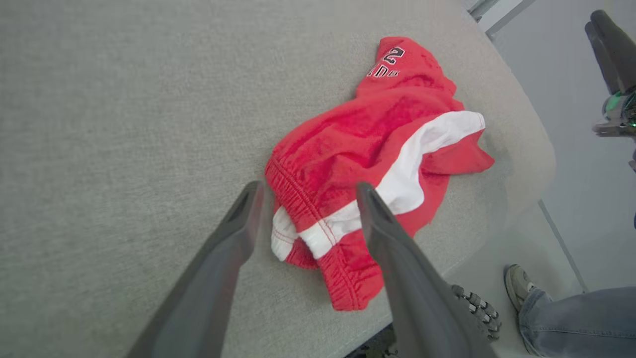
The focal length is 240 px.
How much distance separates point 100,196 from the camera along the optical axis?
148 mm

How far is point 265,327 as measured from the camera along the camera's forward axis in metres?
0.17

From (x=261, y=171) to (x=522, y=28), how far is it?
1245mm

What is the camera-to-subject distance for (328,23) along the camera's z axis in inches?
11.43

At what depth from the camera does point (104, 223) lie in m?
0.14

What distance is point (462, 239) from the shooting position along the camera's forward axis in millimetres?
277

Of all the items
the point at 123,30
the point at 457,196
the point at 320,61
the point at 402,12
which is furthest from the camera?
the point at 402,12

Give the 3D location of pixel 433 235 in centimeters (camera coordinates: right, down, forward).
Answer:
(12.3, 6.7, 25.8)

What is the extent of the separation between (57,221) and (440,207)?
1.057 feet

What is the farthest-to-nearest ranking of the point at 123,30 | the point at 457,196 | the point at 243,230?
the point at 457,196, the point at 123,30, the point at 243,230

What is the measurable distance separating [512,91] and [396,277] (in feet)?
1.90

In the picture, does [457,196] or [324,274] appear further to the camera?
[457,196]

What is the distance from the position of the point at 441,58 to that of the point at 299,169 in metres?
0.35

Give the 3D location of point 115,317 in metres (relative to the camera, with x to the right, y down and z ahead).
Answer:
(-0.118, 0.085, 0.136)

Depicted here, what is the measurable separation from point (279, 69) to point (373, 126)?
0.11 metres

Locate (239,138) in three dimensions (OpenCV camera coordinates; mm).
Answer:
(-63, -28, 196)

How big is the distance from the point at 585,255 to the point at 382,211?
1.47 meters

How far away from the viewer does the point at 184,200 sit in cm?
16.7

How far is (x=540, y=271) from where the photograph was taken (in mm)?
888

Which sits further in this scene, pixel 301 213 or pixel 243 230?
pixel 301 213

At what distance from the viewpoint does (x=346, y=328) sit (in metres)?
0.19

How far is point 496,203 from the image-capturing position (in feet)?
1.08

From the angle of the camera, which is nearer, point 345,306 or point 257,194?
point 257,194
